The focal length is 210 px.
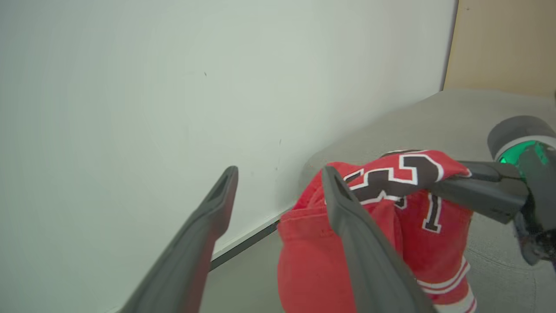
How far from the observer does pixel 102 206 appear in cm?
45.5

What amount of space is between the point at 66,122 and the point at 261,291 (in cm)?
62.3

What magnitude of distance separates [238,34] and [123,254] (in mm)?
624

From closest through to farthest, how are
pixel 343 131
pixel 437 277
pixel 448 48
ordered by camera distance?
pixel 437 277, pixel 343 131, pixel 448 48

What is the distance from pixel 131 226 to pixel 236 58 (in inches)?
19.51

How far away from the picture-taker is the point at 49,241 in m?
0.413

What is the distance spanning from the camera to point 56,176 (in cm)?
39.2

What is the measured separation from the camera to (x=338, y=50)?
28.78 inches

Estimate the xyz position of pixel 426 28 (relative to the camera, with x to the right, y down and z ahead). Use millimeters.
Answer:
(744, -693, 1024)

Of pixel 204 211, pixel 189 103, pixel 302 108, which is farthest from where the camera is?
pixel 302 108

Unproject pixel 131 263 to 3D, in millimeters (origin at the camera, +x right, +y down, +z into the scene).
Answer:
(-383, 256, 531)

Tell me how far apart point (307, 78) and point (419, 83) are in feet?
2.862

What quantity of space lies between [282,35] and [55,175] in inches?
24.60

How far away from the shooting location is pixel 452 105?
873 mm

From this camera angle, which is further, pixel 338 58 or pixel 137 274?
pixel 338 58

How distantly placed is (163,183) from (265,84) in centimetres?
38.2

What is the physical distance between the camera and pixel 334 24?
68.4 cm

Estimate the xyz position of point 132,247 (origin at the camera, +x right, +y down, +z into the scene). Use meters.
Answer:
(-0.372, 0.208, 0.521)

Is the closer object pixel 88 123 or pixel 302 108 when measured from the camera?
pixel 88 123

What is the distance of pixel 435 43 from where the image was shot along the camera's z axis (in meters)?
1.116

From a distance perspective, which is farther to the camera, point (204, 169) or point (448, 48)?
point (448, 48)

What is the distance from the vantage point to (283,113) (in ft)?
2.221

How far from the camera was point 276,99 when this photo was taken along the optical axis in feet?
2.112
